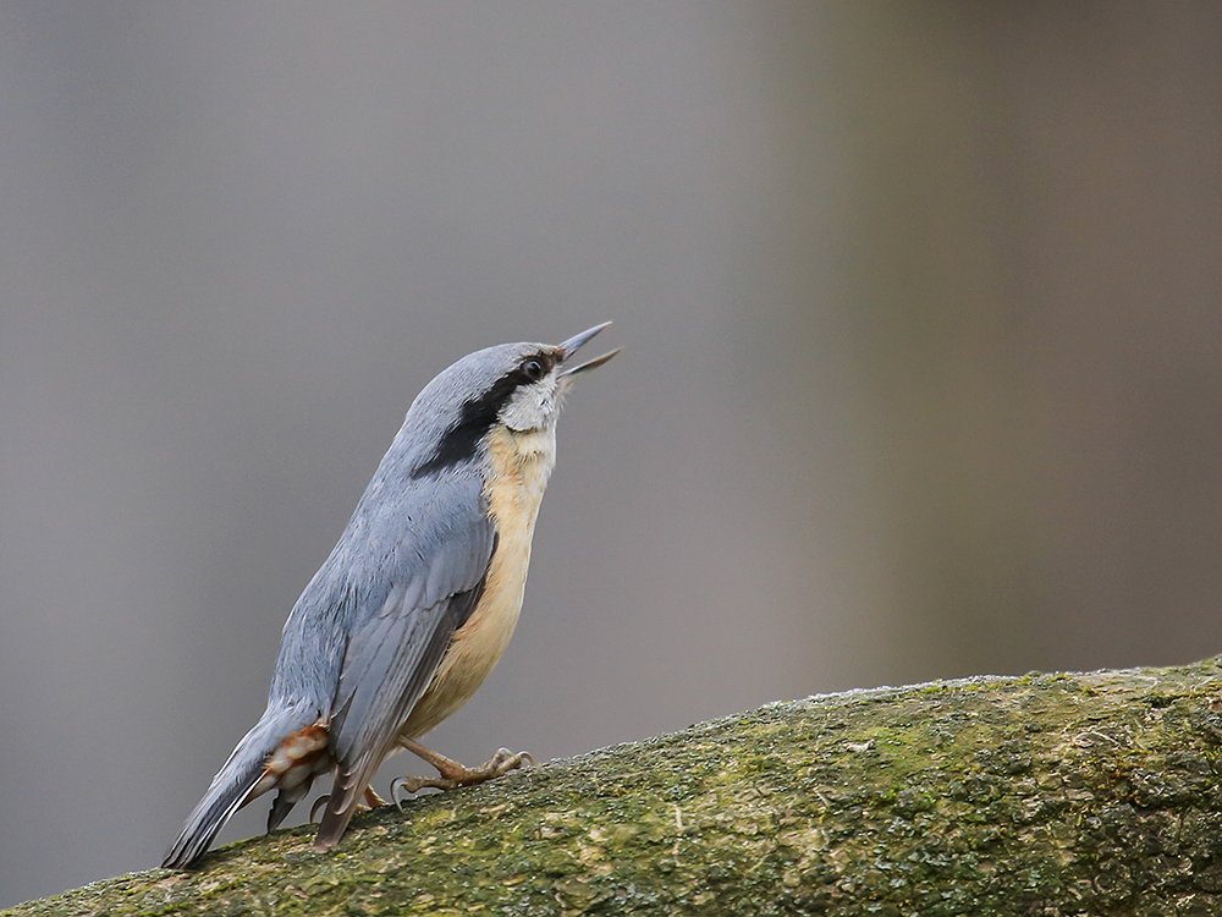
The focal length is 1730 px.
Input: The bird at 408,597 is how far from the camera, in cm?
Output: Around 32.0 cm
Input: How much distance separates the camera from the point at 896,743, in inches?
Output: Around 11.6 in
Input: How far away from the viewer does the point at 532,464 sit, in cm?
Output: Around 35.3 cm
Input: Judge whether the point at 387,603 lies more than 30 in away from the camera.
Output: No
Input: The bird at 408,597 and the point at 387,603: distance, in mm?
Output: Around 4 mm
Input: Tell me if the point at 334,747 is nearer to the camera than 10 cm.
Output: No
